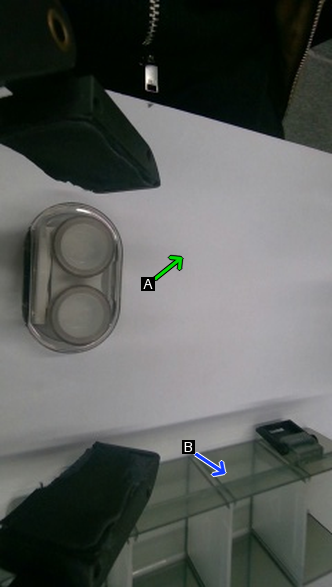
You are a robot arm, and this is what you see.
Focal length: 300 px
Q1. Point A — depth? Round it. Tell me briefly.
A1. 17 centimetres from the camera.

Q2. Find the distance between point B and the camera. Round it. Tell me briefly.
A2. Close to 16 centimetres.

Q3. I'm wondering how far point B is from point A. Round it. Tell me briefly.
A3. ~12 centimetres

